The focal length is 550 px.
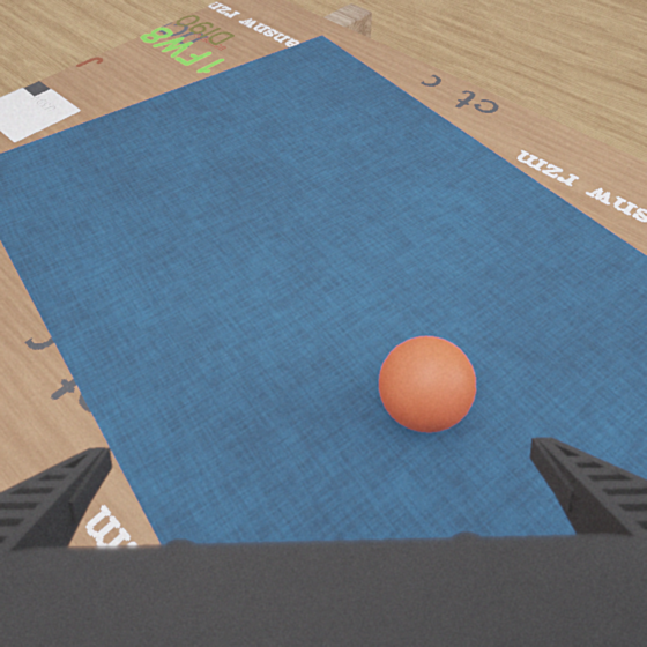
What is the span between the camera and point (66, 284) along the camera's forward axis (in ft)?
1.027

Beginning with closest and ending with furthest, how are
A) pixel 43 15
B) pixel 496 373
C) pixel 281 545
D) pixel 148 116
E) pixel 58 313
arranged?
pixel 281 545
pixel 496 373
pixel 58 313
pixel 148 116
pixel 43 15

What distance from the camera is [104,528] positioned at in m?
0.234

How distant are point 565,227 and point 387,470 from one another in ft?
0.640

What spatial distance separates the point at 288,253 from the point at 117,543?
177 millimetres

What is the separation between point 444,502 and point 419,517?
0.013 meters

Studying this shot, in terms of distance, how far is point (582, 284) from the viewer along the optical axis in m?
0.310

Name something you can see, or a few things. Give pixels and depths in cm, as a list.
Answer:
- ball (426, 384): 22.8 cm

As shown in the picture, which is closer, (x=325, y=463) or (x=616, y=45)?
(x=325, y=463)

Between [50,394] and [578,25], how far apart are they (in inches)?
96.83

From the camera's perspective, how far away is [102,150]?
38.6cm

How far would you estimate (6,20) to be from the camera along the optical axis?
218.3cm

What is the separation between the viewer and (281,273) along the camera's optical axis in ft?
1.040

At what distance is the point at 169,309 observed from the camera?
0.992 ft

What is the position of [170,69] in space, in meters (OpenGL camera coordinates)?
(-0.124, 0.206, -0.448)

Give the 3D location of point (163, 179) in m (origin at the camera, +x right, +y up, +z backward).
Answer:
(-0.106, 0.095, -0.367)

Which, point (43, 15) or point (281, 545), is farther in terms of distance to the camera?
point (43, 15)

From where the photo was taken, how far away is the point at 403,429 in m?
0.259
